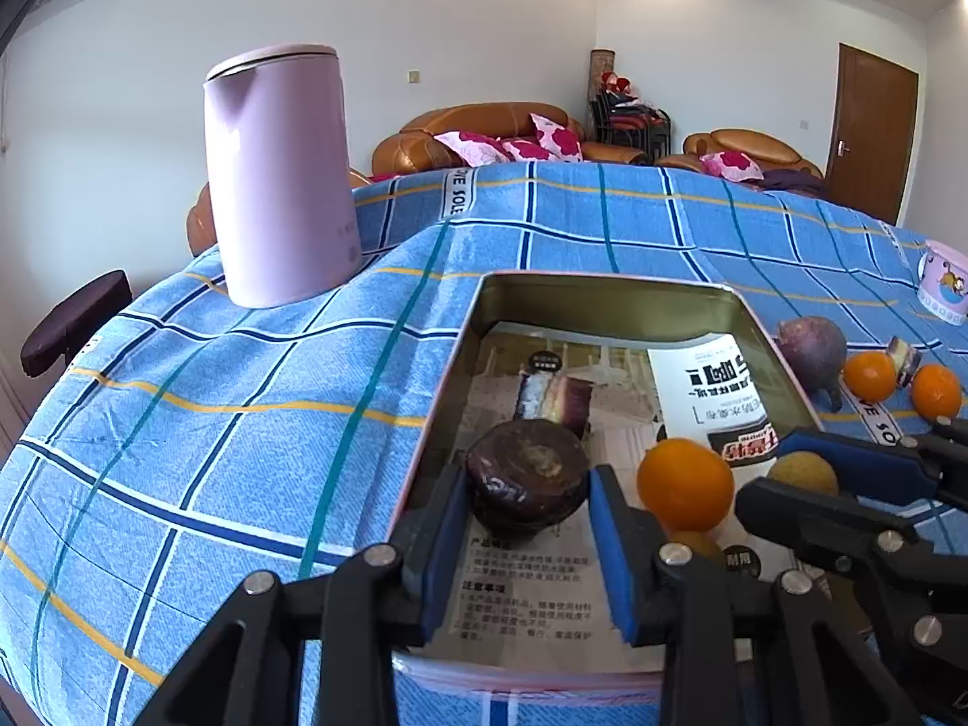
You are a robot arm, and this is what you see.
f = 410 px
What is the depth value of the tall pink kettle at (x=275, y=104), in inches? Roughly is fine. 8 inches
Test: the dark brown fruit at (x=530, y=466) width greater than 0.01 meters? yep
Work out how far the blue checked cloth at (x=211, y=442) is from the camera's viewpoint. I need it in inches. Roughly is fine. 7 inches
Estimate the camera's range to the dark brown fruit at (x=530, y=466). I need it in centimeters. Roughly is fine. 12 centimeters
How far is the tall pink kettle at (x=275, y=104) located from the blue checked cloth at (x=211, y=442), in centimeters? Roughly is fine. 24 centimeters
